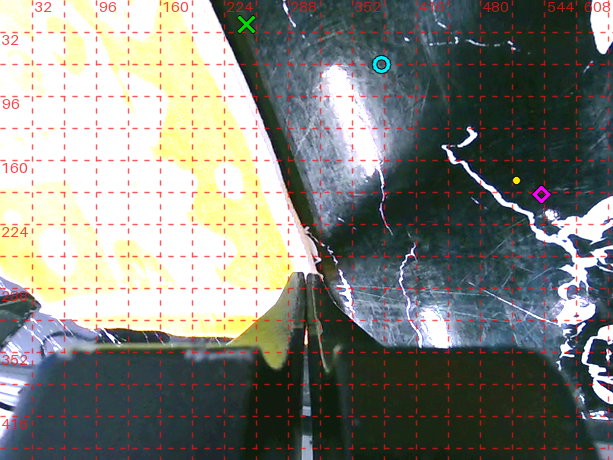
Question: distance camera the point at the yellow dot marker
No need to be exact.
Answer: Approximately 11 cm.

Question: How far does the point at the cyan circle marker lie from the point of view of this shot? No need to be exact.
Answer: The depth is 11 cm.

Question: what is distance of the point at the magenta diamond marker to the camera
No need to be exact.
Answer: Roughly 11 cm.

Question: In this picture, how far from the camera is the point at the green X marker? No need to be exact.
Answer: The point at the green X marker sits about 12 cm away.

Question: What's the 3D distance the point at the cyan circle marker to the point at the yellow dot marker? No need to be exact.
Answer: About 5 cm, straight-line.

